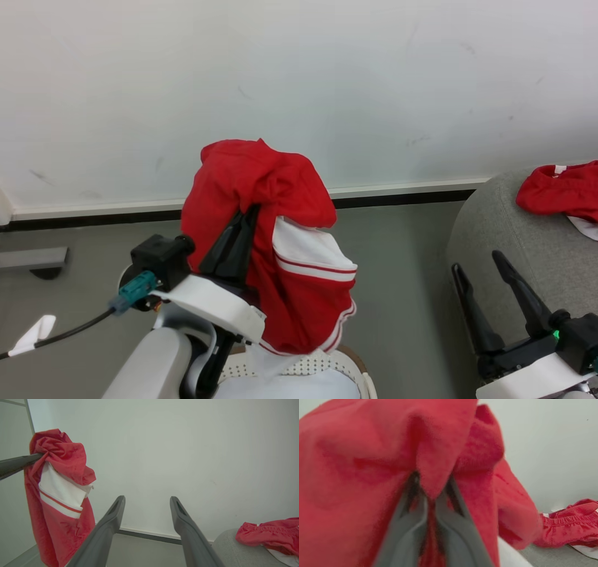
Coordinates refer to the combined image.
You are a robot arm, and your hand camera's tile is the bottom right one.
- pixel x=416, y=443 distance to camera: 9.0cm
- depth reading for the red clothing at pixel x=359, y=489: 9.5cm
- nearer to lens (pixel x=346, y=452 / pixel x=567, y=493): pixel x=346, y=452
